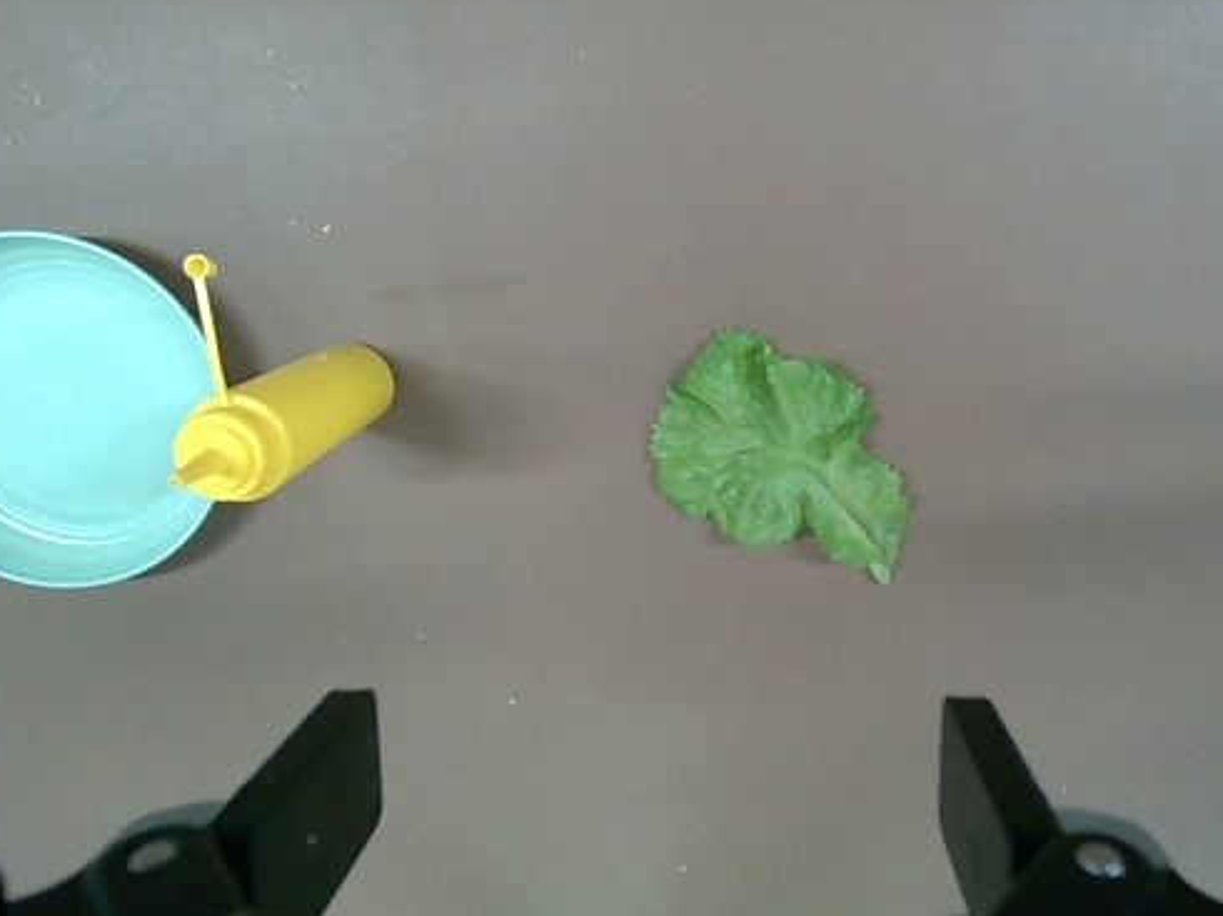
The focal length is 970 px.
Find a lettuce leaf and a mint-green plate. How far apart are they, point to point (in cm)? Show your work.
Lettuce leaf: pixel (757, 450), depth: about 53.8 cm
Mint-green plate: pixel (68, 375), depth: about 53.4 cm
Difference in the image plane: about 38.6 cm
Depth difference = 53.8 - 53.4 = 0.4 cm
Distance = sqrt(difference in the image plane^2 + depth difference^2) = sqrt(38.6^2 + 0.4^2) = 38.6 cm
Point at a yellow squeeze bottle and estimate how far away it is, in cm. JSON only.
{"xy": [245, 440], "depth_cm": 39.5}
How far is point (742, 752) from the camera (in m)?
0.584
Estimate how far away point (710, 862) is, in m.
0.598
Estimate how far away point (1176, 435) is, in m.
0.549
